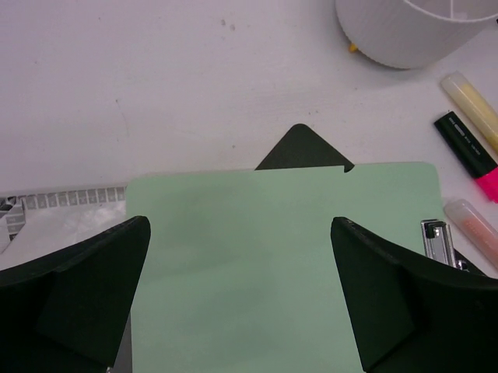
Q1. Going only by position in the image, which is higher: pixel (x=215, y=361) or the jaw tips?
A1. The jaw tips.

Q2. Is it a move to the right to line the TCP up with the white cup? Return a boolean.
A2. True

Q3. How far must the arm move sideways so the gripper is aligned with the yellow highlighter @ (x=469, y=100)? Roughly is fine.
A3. Right: 24 cm.

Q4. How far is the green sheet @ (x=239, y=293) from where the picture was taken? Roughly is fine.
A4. 27 cm.

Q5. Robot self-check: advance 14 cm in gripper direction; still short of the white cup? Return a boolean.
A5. True

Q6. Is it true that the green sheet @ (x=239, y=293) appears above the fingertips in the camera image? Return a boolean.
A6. False.

